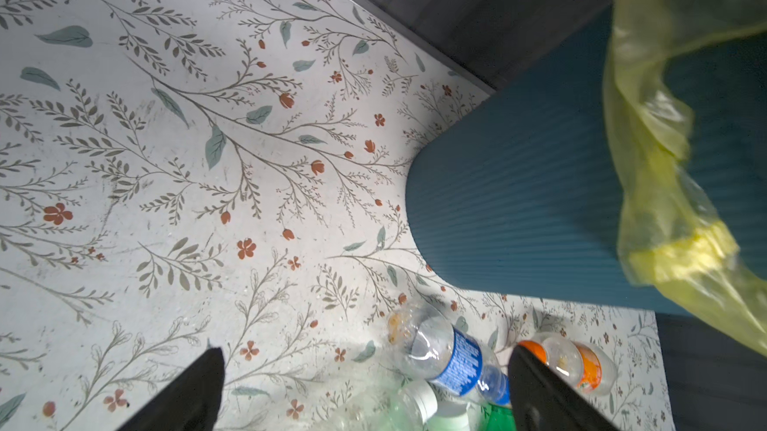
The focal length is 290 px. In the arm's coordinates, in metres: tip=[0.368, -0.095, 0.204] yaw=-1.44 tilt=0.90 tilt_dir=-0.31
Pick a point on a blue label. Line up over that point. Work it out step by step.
Blue label: at (466, 365)
Going straight down, the gripper lands at: (256, 327)
Error right in the image ≈ 0.183 m
Error up in the image ≈ -0.036 m
Image right, in the arm's axes = (cos(yaw), sin(yaw)) = (cos(-1.44), sin(-1.44)) = (0.130, -0.991)
Image up, in the arm's axes = (-sin(yaw), cos(yaw)) = (0.991, 0.130)
Move = error right * image right + error up * image up = 0.183 * (0.130, -0.991) + (-0.036) * (0.991, 0.130) = (-0.012, -0.186) m
New position = tip + move = (0.368, -0.095) + (-0.012, -0.186) = (0.356, -0.281) m
Length of the move = sqrt((-0.012)^2 + (-0.186)^2) = 0.186 m
Lined up to begin with (within 0.02 m)? 0.186 >= 0.02, so no
